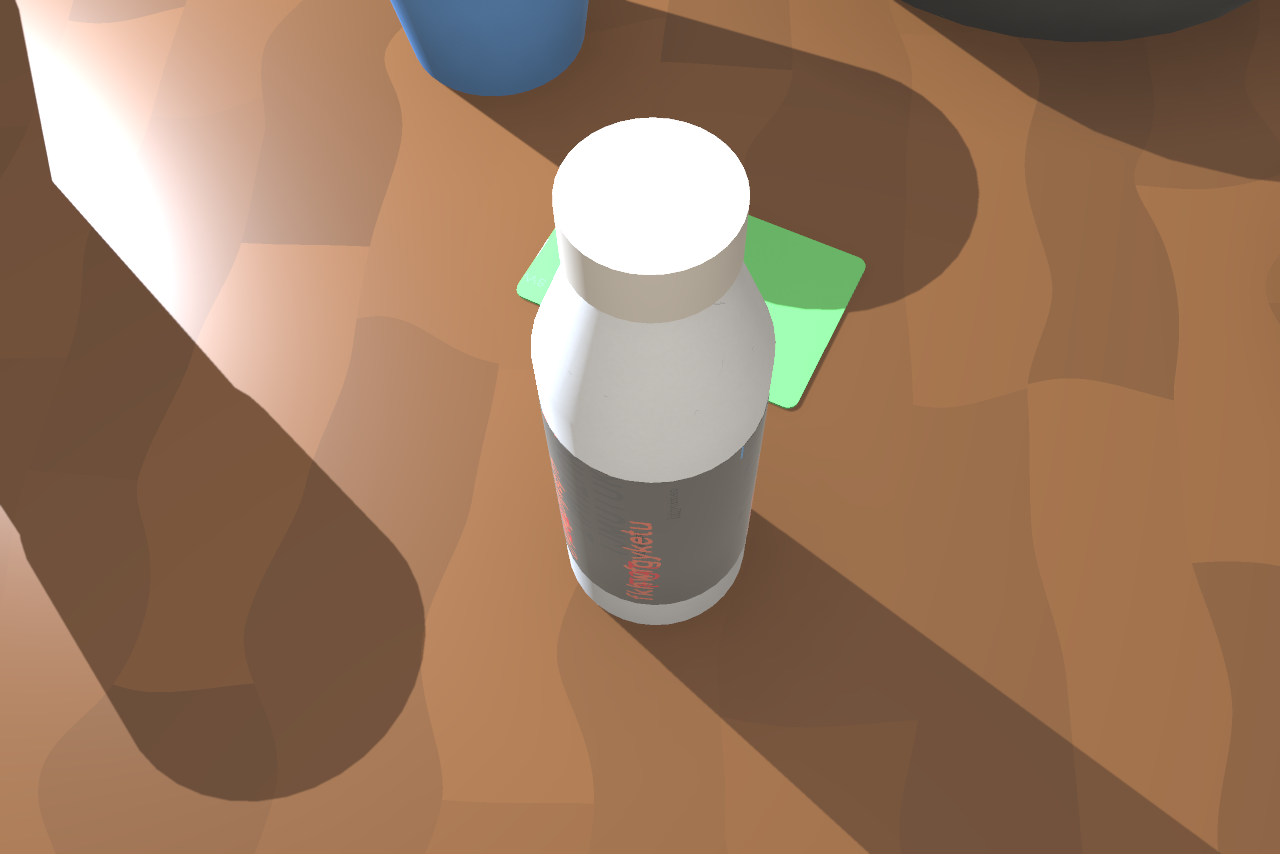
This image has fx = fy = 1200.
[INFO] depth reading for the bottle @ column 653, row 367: 19.6cm
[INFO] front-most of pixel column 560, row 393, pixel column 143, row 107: pixel column 560, row 393
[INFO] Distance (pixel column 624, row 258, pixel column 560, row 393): 4.0cm
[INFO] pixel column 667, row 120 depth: 18.8cm
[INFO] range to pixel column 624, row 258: 17.6cm
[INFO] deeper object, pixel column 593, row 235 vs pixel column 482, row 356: pixel column 482, row 356
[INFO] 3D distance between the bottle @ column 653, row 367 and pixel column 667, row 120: 3.9cm
